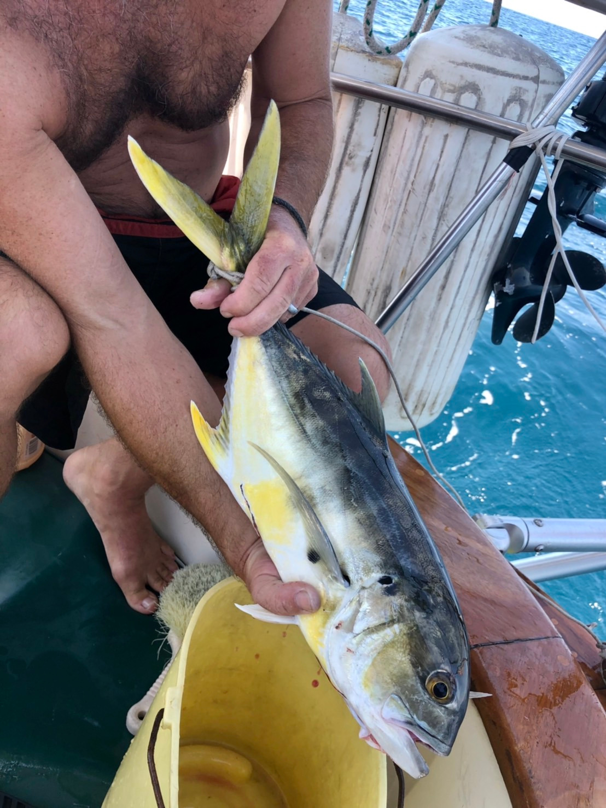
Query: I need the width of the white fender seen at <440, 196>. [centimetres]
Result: 24.1 centimetres
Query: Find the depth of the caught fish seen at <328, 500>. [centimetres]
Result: 68.9 centimetres
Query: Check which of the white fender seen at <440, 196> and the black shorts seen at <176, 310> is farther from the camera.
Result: the white fender
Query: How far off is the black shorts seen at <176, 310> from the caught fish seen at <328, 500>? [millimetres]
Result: 357 millimetres
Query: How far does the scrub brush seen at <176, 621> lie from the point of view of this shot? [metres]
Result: 0.886 metres
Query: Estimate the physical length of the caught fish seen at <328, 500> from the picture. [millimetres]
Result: 579 millimetres
